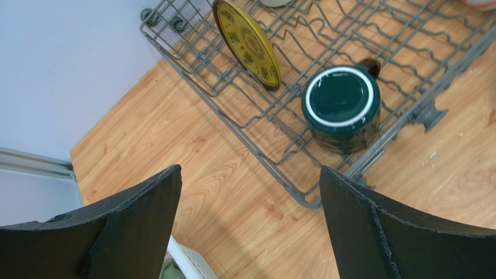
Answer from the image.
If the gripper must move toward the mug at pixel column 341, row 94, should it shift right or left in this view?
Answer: right
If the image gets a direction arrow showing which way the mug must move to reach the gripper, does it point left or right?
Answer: left
